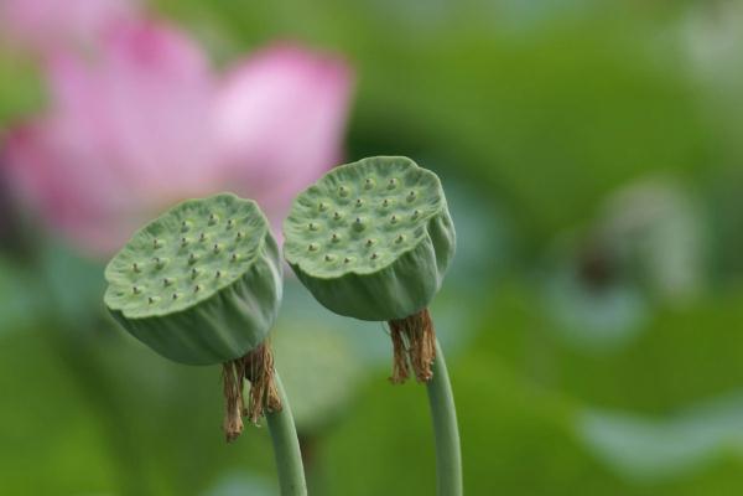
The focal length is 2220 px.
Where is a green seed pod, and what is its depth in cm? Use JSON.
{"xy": [198, 282], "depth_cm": 100.5}
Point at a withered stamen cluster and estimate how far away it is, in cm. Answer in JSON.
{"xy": [258, 389], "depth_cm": 100.1}
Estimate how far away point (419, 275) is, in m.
1.007
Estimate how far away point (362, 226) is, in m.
1.034
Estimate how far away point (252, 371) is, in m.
1.017
